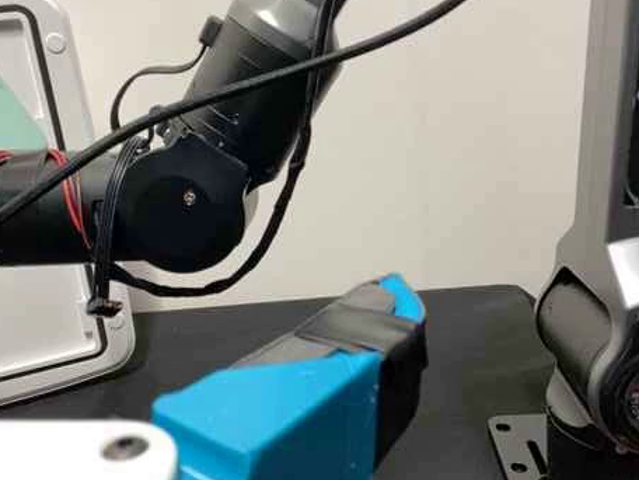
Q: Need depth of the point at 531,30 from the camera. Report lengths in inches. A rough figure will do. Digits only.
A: 27
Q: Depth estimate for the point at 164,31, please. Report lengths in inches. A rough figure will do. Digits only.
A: 26
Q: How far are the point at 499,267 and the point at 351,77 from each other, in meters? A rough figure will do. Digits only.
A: 0.29
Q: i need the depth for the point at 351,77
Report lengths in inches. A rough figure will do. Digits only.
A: 27
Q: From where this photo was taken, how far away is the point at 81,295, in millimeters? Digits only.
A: 578
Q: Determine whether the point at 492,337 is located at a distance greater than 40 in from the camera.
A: No
